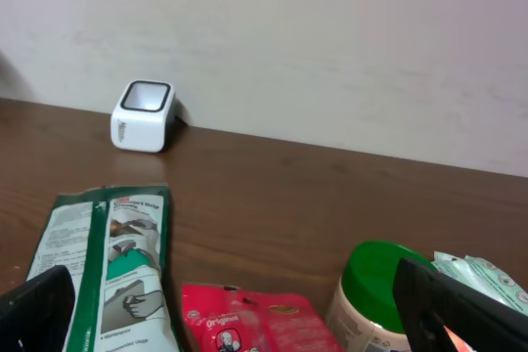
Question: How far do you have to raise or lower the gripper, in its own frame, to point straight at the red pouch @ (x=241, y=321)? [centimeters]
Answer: 12.1 centimeters down

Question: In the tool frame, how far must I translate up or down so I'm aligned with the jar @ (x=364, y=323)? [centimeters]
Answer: 11.1 centimeters down

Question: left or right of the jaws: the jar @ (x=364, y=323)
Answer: right

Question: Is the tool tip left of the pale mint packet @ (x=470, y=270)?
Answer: yes

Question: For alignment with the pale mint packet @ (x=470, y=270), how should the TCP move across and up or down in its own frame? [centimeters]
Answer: 21.7 centimeters right / 12.4 centimeters down

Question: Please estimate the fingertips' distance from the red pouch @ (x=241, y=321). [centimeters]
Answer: 15.3 centimeters

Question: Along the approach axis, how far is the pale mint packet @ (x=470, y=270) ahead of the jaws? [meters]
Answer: 0.150 meters

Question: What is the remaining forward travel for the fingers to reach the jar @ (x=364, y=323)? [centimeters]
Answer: 8.3 centimeters

